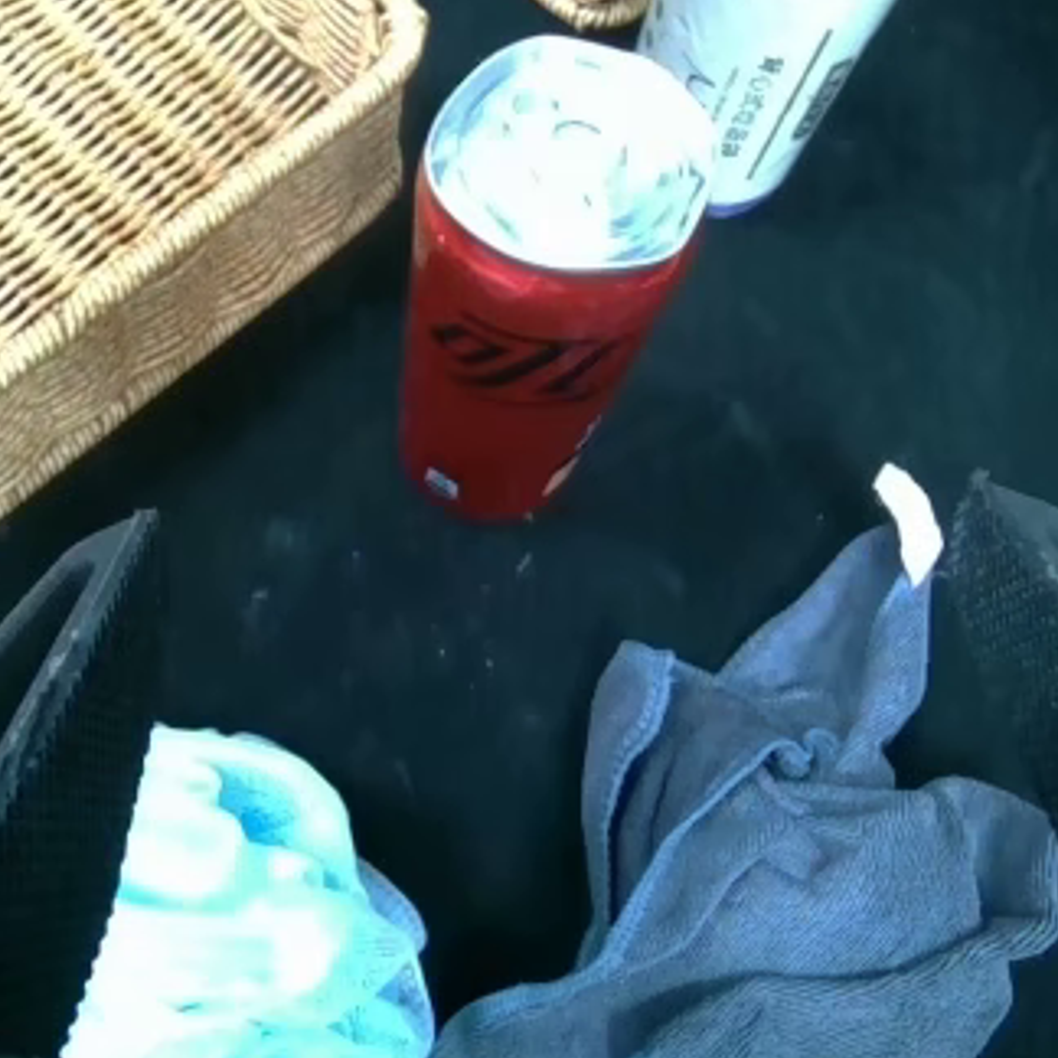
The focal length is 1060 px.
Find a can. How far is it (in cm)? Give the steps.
Pixel: (546, 279)
Endpoints: (412, 244), (657, 315)
Apparent size = sqrt((657 - 412)**2 + (315 - 244)**2) = 255 px
Actual size ~ 5.0 cm
Depth = focal length * actual size / apparent size = 1060 * 5.0 / 255 = 20.8 cm
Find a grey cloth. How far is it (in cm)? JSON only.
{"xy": [824, 866], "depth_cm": 26.4}
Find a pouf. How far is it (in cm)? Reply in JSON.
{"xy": [236, 964], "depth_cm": 20.0}
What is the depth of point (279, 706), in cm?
30.4
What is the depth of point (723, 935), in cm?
26.6
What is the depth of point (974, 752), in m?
0.323
